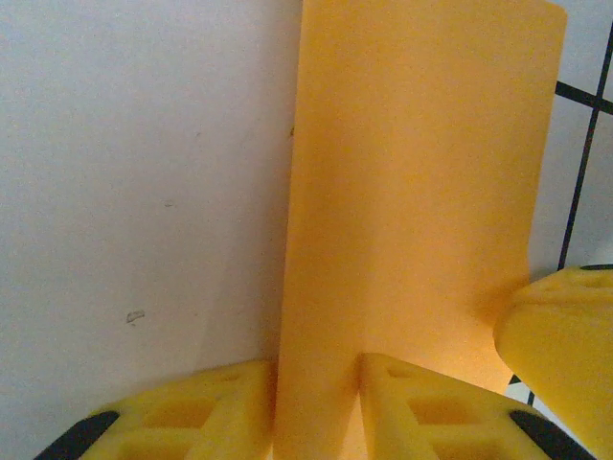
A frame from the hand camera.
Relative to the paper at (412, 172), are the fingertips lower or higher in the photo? Lower.
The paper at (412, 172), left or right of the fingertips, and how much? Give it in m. 0.025 m right.
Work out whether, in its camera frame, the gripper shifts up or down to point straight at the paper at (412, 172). Up.
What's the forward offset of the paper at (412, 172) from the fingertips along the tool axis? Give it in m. Approximately 0.023 m.
